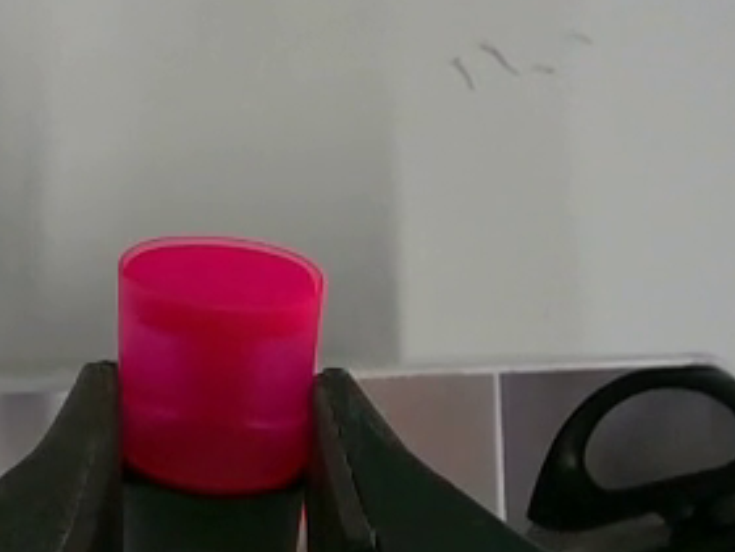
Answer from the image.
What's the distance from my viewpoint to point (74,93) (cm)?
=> Its depth is about 28.5 centimeters.
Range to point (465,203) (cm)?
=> It's 35.9 centimeters away.
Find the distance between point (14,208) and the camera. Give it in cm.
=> 27.4 centimeters or so.
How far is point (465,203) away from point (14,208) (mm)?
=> Close to 155 millimeters.
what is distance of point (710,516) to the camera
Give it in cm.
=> Point (710,516) sits about 22.0 centimeters away.
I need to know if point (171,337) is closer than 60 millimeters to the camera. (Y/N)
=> N.
